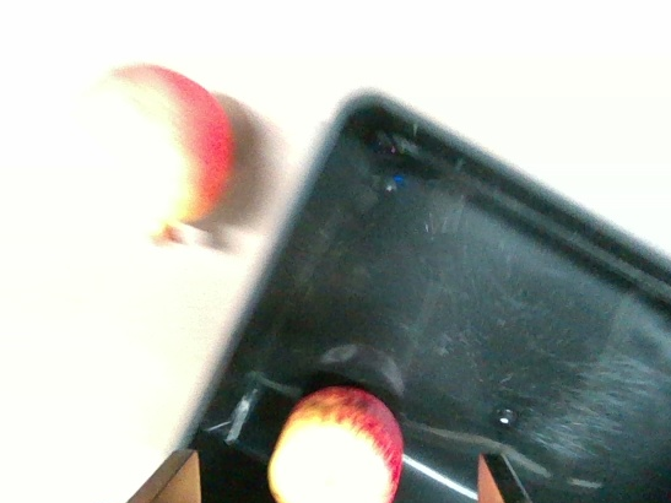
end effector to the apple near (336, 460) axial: 7.9 cm
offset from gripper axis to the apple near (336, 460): 0.6 cm to the left; 2.8 cm down
